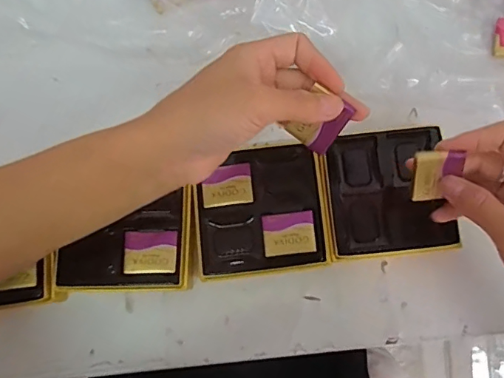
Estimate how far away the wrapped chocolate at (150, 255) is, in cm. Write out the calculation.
Endpoints: (123, 253), (177, 253)
Physical span ≈ 4.0 cm
Span in the image = 177 − 123 = 54 px
Focal length ≈ 470 px
Depth = focal length × physical span / span in the image = 470 × 4.0 / 54 = 34.8 cm
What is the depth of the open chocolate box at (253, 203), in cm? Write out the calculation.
Endpoints: (262, 147), (261, 273)
Physical span ≈ 9.8 cm
Span in the image = √((262 − 261)² + (273 − 147)²) = 126 px
Depth = focal length × physical span / span in the image = 470 × 9.8 / 126 = 36.6 cm
